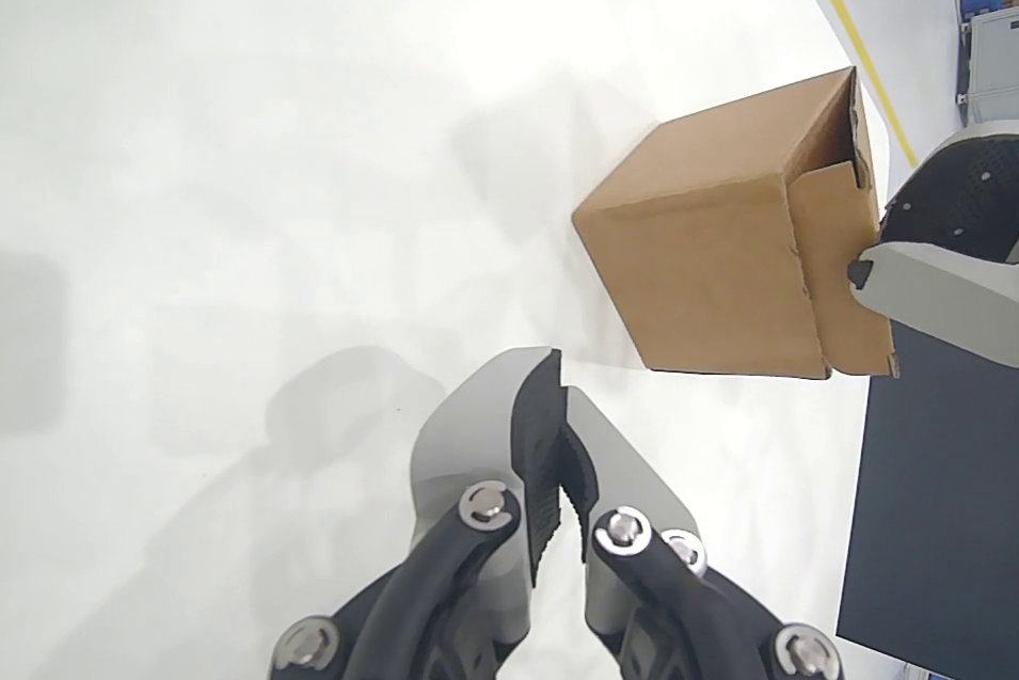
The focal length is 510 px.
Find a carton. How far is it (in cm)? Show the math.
Position in the image: (712, 254)
Endpoints: (589, 256), (877, 219)
Size in the image = sqrt((877 - 589)^2 + (256 - 219)^2) = 290 px
Actual size ≈ 9.5 cm
Depth = focal length * actual size / size in the image = 510 * 9.5 / 290 = 16.7 cm
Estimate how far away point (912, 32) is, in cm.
322.5
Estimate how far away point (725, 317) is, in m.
0.184
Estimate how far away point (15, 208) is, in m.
0.087
